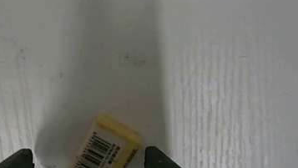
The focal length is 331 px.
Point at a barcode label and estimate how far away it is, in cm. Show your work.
Location: (103, 156)
Endpoints: (83, 150), (111, 165)
Size in pixels = sqrt((111 - 83)**2 + (165 - 150)**2) = 32 px
Physical size ~ 1.4 cm
Depth = focal length * physical size / size in pixels = 331 * 1.4 / 32 = 14.5 cm
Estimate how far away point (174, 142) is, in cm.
14.9
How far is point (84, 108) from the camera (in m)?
0.150
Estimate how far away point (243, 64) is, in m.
0.139
